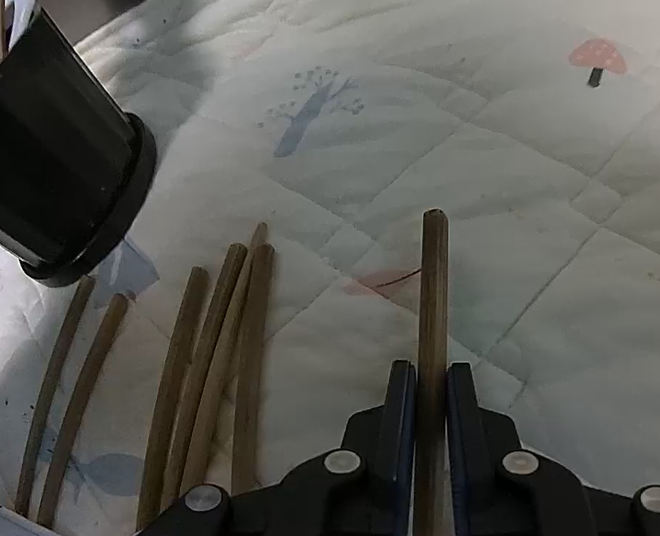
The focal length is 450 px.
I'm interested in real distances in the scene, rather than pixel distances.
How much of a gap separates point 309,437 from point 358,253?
0.067 m

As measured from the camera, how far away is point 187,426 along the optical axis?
0.507ft

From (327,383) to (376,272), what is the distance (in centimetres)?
4.2

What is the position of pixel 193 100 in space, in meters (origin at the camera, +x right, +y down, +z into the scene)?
(-0.086, -0.097, 0.247)

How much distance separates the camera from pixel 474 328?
0.444ft

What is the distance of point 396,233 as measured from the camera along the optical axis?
0.527 feet

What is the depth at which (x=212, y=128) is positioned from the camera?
22.7 centimetres

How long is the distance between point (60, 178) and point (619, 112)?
250 millimetres

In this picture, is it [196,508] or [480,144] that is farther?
[480,144]

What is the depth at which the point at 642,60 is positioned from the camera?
152 mm

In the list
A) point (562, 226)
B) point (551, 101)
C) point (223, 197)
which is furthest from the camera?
point (223, 197)

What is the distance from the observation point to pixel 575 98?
0.157 meters

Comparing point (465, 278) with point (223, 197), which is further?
point (223, 197)

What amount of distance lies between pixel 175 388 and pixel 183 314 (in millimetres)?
30

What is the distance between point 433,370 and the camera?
4.79 inches

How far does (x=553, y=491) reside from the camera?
6.4 cm

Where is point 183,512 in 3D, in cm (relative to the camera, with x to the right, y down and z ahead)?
(-2.8, 4.3, 6.9)

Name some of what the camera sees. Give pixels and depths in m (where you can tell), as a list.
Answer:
- black holder (37, 158)
- white padded cloth (571, 188): 0.143 m
